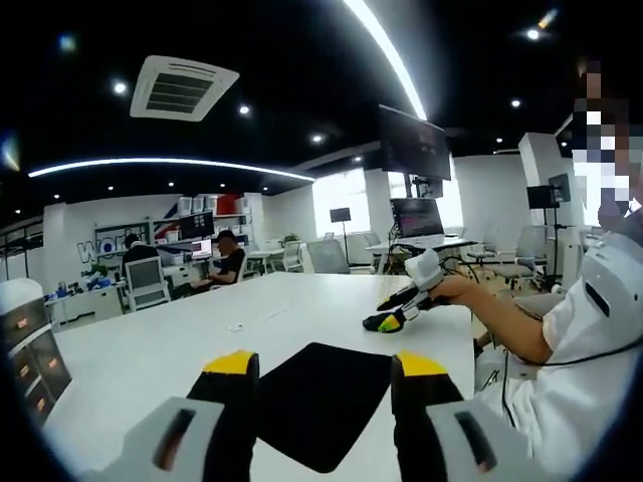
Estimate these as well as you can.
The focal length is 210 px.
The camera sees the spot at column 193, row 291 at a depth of 1984 mm.
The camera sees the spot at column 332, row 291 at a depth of 851 mm.
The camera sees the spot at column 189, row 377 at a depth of 299 mm.
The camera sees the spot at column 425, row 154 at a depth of 950 mm.
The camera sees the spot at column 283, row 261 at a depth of 3850 mm.
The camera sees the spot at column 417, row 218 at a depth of 1061 mm.
